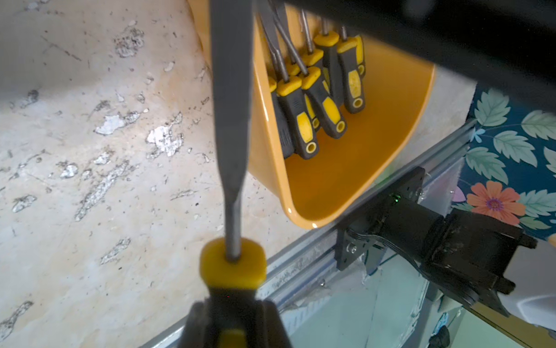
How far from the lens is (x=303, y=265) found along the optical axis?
0.354m

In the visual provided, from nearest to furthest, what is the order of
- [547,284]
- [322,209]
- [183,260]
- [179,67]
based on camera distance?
[179,67]
[322,209]
[183,260]
[547,284]

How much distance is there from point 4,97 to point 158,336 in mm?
194

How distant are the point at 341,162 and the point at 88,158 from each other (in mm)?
168

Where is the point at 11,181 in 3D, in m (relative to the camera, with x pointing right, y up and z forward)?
(-0.123, -0.003, 0.128)

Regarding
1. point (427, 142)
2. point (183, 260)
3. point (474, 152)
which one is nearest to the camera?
point (183, 260)

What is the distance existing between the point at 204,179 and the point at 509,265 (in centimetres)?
30.6

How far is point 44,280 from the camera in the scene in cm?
15.8

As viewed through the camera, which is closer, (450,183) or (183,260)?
(183,260)

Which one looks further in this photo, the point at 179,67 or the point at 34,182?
the point at 179,67

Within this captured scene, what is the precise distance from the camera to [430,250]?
1.234 feet

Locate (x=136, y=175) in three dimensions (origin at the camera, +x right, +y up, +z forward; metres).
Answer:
(-0.084, -0.001, 0.172)

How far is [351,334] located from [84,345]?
0.456 meters

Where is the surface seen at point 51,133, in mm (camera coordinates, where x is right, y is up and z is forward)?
(-107, 18, 132)

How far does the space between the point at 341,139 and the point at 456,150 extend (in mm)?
433

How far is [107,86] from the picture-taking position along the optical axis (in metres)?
0.141

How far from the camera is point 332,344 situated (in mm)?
505

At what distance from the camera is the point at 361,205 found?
1.314 feet

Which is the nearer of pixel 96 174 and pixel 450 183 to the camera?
pixel 96 174

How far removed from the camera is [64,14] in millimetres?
117

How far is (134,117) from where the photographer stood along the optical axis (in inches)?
6.21

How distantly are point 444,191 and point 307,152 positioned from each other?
48.9cm

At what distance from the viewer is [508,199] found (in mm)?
629
